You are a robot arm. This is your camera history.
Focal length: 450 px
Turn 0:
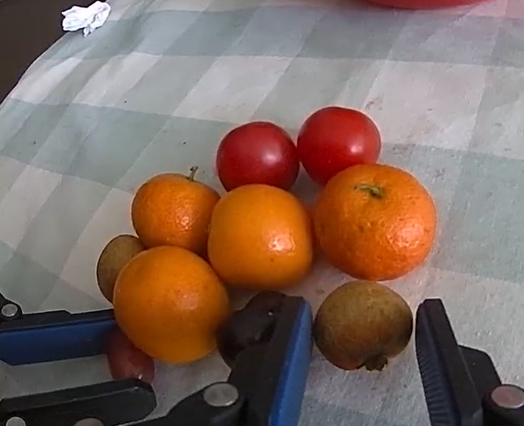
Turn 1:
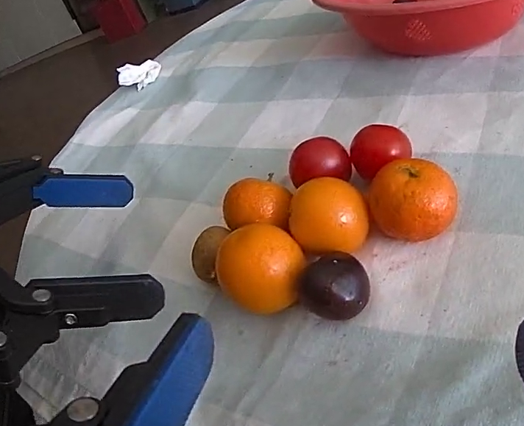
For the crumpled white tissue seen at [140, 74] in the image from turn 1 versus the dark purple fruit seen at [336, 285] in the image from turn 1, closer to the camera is the dark purple fruit.
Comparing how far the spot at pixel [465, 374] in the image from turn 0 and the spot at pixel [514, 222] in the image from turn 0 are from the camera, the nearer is the spot at pixel [465, 374] in the image from turn 0.
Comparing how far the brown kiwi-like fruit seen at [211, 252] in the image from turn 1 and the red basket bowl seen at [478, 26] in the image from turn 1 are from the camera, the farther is the red basket bowl.
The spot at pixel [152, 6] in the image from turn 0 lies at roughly 358 millimeters from the camera.
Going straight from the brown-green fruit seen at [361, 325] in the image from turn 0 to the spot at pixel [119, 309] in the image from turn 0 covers 80 millimeters.
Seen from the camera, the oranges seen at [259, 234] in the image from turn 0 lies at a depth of 141 millimeters.
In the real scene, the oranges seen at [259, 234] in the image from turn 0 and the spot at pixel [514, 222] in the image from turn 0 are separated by 88 millimeters, point to point.
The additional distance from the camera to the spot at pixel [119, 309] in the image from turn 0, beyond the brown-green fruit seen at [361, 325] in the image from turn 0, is 27 millimeters.
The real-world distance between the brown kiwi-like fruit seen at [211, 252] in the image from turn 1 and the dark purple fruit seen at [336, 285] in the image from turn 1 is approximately 67 millimeters.
